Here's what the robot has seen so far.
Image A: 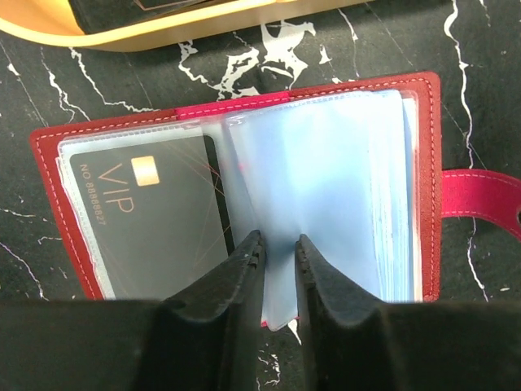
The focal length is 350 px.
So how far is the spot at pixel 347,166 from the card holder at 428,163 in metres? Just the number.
0.035
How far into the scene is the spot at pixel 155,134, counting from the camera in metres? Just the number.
0.132
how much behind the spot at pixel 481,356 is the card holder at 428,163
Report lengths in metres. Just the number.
0.106
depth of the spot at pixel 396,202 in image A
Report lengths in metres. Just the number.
0.136
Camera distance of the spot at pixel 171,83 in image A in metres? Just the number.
0.135
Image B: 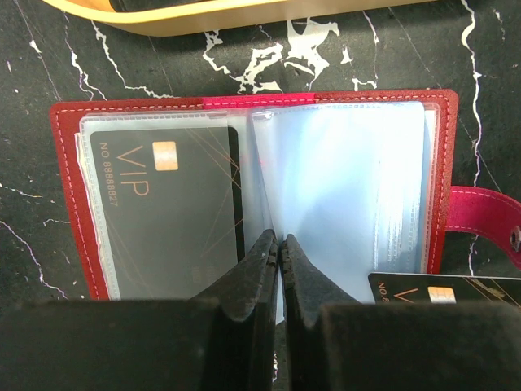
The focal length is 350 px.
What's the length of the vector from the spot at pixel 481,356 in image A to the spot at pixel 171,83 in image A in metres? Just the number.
0.131
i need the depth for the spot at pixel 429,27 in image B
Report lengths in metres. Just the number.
0.131
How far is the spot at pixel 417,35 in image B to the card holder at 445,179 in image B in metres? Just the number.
0.059
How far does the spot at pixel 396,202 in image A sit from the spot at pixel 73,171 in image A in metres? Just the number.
0.126
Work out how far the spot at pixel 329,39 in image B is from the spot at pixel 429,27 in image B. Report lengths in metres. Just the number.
0.039
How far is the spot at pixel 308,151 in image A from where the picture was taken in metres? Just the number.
0.127
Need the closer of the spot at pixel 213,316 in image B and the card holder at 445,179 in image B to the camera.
spot at pixel 213,316 in image B
